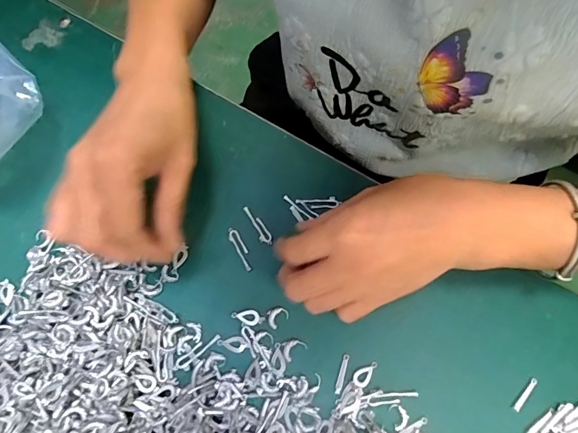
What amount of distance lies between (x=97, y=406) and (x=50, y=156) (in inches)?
7.46

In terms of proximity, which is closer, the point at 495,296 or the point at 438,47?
the point at 438,47

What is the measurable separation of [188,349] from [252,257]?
0.237 feet

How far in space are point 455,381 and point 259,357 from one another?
0.415 ft

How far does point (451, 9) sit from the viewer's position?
0.174 m

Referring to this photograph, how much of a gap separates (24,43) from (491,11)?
0.382 m

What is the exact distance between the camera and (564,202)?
21.3 centimetres

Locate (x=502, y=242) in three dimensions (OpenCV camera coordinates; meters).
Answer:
(0.121, 0.014, 0.214)

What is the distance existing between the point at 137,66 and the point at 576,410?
1.132 ft

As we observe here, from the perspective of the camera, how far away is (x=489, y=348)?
0.256 m

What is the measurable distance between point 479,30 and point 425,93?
0.045 m

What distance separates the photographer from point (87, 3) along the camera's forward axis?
4.185 feet

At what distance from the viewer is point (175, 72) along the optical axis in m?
0.238

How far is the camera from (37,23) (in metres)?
0.348

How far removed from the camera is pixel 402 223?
0.208 meters

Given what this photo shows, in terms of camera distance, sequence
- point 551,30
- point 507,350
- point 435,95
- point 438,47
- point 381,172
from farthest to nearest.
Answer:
point 381,172 → point 507,350 → point 435,95 → point 438,47 → point 551,30

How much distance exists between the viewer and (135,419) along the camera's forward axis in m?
0.249

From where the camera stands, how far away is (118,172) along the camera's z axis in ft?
0.655

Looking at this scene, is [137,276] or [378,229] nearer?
[378,229]

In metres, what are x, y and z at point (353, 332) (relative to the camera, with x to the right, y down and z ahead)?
(0.044, 0.077, 0.265)

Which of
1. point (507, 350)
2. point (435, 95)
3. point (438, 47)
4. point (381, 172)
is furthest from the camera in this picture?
point (381, 172)

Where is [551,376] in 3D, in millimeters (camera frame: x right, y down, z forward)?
(168, 101, 248)

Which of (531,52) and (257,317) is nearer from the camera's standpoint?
(531,52)
